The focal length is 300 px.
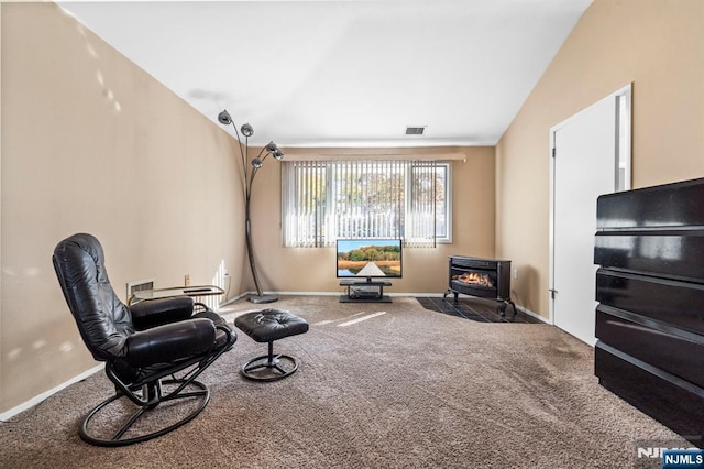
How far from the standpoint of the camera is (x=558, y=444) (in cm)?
141

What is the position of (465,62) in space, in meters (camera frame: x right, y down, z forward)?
(1.23, -1.86, 3.21)

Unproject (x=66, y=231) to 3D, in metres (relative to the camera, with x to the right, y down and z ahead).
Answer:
(-1.88, -0.02, 1.95)

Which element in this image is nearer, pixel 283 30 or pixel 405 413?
pixel 405 413

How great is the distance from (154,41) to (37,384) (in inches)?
103

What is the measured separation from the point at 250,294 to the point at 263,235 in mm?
960

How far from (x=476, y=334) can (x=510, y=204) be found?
2120 millimetres

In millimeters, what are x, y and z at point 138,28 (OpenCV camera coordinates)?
(-1683, -1623, 2334)

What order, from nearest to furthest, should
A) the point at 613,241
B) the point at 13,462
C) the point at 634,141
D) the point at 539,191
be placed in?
the point at 13,462 → the point at 613,241 → the point at 634,141 → the point at 539,191

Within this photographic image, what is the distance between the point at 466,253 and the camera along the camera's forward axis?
4676mm

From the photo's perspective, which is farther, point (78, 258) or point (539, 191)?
point (539, 191)

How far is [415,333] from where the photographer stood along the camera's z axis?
299 cm

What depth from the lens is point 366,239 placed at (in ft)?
14.7

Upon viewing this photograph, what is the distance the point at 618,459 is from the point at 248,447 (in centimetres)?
167

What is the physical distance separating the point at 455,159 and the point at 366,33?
96.8 inches

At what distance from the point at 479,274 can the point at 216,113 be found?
3.95m

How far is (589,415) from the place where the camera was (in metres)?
1.64

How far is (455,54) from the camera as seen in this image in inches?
123

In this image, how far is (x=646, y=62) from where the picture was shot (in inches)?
83.4

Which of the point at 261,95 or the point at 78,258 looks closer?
the point at 78,258

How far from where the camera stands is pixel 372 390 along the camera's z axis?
1.89 metres

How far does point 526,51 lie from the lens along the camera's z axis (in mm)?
3088

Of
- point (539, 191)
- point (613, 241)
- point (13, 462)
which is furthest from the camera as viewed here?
point (539, 191)
